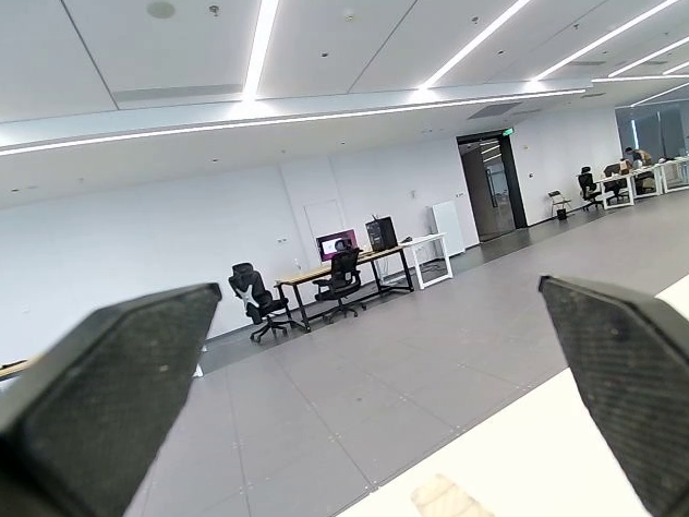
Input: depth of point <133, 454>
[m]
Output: Approx. 0.06 m
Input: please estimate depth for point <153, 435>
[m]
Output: Approx. 0.07 m
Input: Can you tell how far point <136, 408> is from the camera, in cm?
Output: Approx. 6 cm
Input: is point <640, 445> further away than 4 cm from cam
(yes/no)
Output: Yes
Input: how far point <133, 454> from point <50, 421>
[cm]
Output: Approx. 2 cm
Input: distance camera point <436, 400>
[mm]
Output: Approx. 1689 mm
